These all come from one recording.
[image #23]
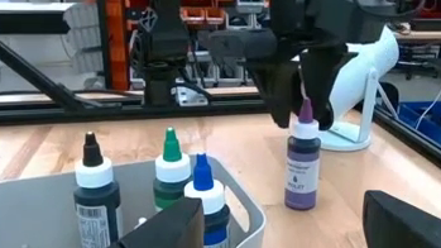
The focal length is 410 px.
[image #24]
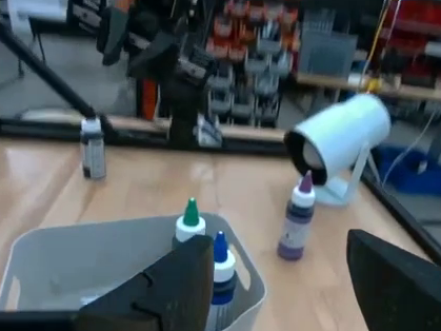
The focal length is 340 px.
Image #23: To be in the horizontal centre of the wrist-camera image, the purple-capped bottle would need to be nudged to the left.
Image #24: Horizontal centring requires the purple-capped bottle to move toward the left.
